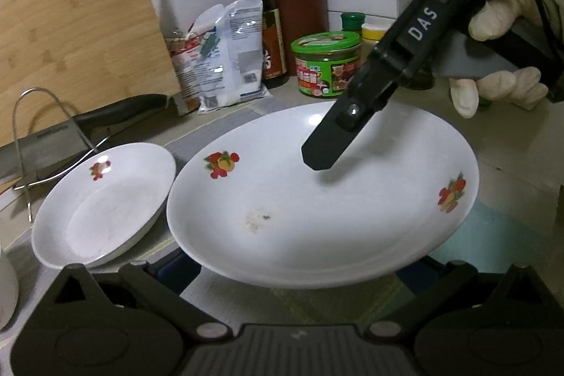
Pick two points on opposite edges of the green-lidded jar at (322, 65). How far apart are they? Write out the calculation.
True span ≈ 9.1 cm
Endpoints: (295, 67), (358, 63)
Span in the image = √((358 − 295)² + (67 − 63)²) = 63 px
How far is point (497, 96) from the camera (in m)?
0.16
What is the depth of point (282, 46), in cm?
44.0
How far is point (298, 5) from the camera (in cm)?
43.0
